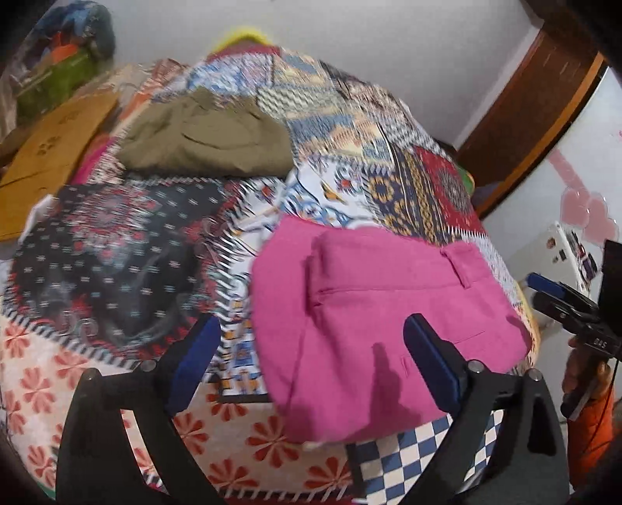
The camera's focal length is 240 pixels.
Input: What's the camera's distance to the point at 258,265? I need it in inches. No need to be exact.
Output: 7 in
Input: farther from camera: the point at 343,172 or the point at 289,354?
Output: the point at 343,172
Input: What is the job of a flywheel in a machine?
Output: It stores rotational energy to keep the machine's speed steady.
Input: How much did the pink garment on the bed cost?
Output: The photo can't tell us what it cost.
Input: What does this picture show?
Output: A gripper's open jaws are in front of a bed with a colourful patchwork cover, on which lie folded pink and olive-coloured garments, with another hand-held gripper visible at the right.
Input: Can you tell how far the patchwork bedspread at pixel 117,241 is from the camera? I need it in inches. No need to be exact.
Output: 7 in
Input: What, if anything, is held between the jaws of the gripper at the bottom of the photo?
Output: Nothing, it looks empty
